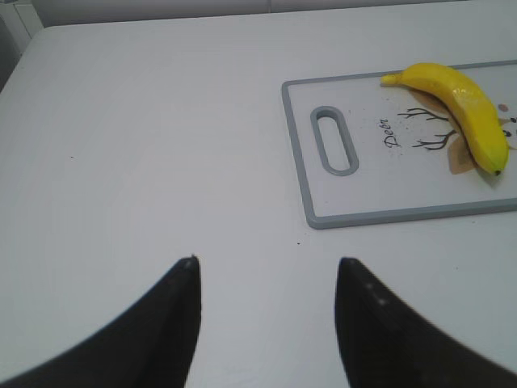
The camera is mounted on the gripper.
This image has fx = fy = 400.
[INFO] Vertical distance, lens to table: 33.4 cm.
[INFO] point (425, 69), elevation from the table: 3.3 cm.
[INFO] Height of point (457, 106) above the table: 2.8 cm.
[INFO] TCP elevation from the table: 22.0 cm.
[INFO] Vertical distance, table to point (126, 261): 0.0 cm.
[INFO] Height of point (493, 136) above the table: 3.6 cm.
